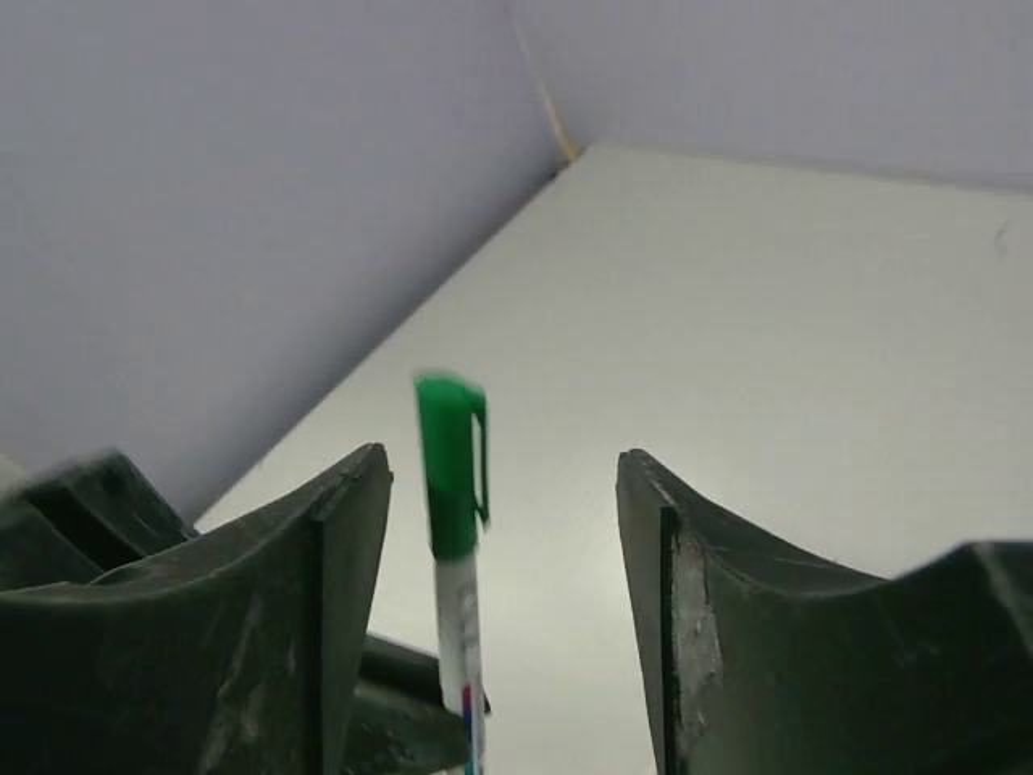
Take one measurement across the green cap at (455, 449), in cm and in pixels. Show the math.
Real span ~ 4.1 cm
Edges: (448, 373), (466, 556)
Span in pixels = sqrt((466 - 448)**2 + (556 - 373)**2) = 184 px
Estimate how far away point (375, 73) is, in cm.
65.6
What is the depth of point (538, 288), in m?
0.667
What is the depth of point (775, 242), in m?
0.576
